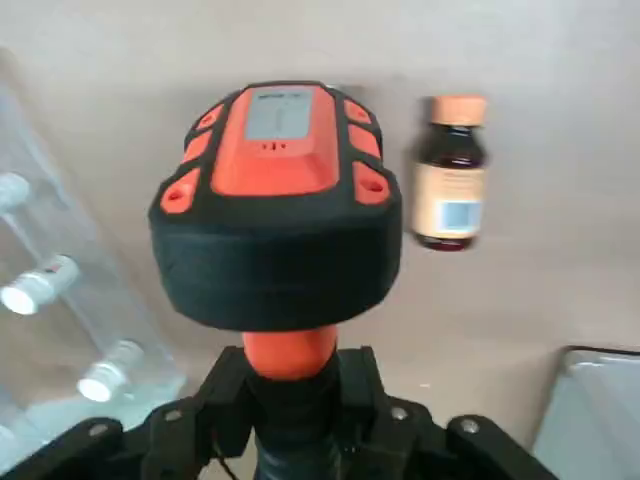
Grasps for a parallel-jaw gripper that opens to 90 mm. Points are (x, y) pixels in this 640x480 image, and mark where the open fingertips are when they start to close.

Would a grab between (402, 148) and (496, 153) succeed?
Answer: Yes

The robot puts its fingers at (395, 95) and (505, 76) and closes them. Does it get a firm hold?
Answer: No

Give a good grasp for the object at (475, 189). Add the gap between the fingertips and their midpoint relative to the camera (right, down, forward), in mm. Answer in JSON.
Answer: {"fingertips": [[398, 167], [495, 171]], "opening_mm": 65, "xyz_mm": [85, -52, 267]}

